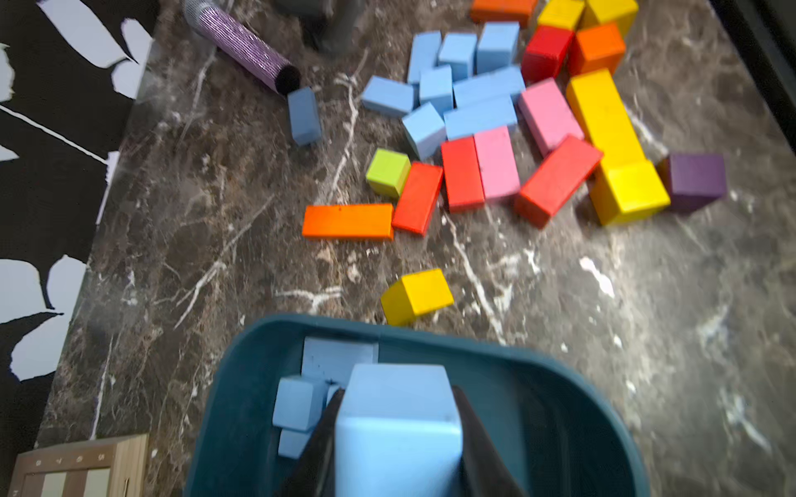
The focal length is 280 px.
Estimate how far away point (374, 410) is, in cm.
7.0
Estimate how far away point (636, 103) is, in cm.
23.3
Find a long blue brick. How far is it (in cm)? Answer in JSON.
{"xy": [504, 81], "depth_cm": 25.6}
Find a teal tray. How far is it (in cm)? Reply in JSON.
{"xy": [556, 430], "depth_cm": 18.4}
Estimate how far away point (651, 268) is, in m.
0.20
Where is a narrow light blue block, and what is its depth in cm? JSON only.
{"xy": [457, 52], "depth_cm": 26.1}
